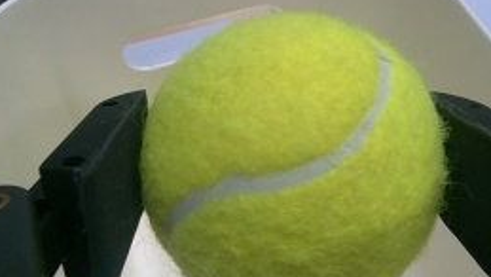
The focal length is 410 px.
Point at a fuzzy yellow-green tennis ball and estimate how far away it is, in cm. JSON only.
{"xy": [292, 162], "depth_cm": 7.6}
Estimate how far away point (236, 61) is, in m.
0.085
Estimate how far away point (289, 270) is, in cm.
7.9
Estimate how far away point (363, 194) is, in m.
0.077
